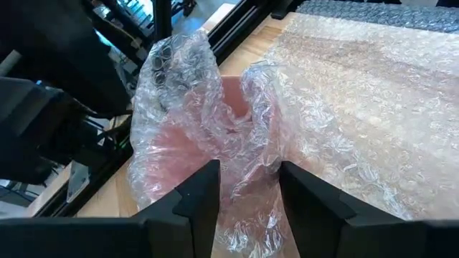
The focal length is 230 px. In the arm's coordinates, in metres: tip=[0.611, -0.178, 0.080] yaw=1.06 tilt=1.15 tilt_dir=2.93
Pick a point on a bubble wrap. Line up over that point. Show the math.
Bubble wrap: at (435, 18)
Going straight down, the gripper lands at: (252, 171)
Offset right in the image ~ 0.140 m
Offset up in the image ~ 0.141 m
Image right, in the arm's axes = (cos(yaw), sin(yaw)) = (cos(1.06), sin(1.06)) = (0.489, 0.872)
Image up, in the arm's axes = (-sin(yaw), cos(yaw)) = (-0.872, 0.489)
Move = offset right * image right + offset up * image up = 0.140 * (0.489, 0.872) + 0.141 * (-0.872, 0.489) = (-0.054, 0.191) m
Target = tip + move = (0.611, -0.178) + (-0.054, 0.191) = (0.557, 0.013) m
Distance to move = sqrt((-0.054)**2 + 0.191**2) = 0.198 m
Lined up to begin with (within 0.02 m)? 0.198 >= 0.02, so no
